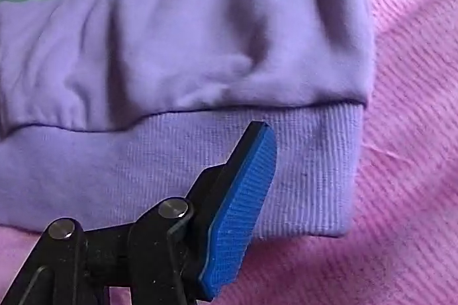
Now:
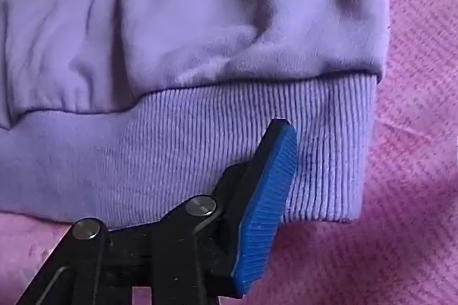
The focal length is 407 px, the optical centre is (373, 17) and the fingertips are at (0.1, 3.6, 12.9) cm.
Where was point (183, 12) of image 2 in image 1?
[180, 39]
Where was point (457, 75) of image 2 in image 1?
[436, 104]
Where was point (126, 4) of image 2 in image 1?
[122, 27]
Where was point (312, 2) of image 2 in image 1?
[304, 35]
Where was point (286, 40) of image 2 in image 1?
[281, 71]
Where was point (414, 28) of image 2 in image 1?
[396, 61]
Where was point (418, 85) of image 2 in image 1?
[400, 113]
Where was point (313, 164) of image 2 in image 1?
[308, 184]
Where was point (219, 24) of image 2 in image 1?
[216, 52]
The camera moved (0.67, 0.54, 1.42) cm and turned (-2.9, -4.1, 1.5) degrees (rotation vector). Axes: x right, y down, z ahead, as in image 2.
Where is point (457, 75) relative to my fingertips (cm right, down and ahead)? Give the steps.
In image 1: (436, 104)
Lens distortion: small
With the camera's turn undone = (436, 104) rotated by (2.9, 4.1, -1.5) degrees = (467, 82)
Parallax in x = 467 - 457 = 10 px
Pixels from centre = 467 - 373 = 94 px
Depth = (focal length · move right - pixels from centre · move ahead) / parallax = (407 · 0.67 - 94 · 1.42) / 10 = (272.69 - 133.48) / 10 = 139.21 / 10 = 13.9 cm
Right of the camera = (x - centre x) · depth / focal length = (457 - 373) · 13.9 / 407 = 2.9 cm
Down from the camera = (y - centre y) · depth / focal length = (75 - 17) · 13.9 / 407 = 2.0 cm
From the fingertips = (right, down, depth) - fingertips = (2.9, 2.0, 13.9) - (0.1, 3.6, 12.9) = (2.8, -1.6, 1.0) cm
Between the fingers? maybe
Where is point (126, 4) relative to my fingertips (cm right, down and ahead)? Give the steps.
In image 1: (122, 27)
Lens distortion: large, but it mostly cancels out here
With the camera's turn undone = (122, 27) rotated by (2.9, 4.1, -1.5) degrees = (161, 12)
Parallax in x = 161 - 126 = 35 px
Pixels from centre = 161 - 373 = -212 px
Depth = (focal length · move right - pixels from centre · move ahead) / parallax = (407 · 0.67 - (-212) · 1.42) / 35 = (272.69 - (-301.04)) / 35 = 573.73 / 35 = 16.4 cm
Right of the camera ≈ -11.5 cm
Down from the camera ≈ -0.6 cm
From the fingertips = (right, down, depth) - fingertips = (-11.5, -0.6, 16.4) - (0.1, 3.6, 12.9) = (-11.6, -4.2, 3.5) cm
Between the fingers? no
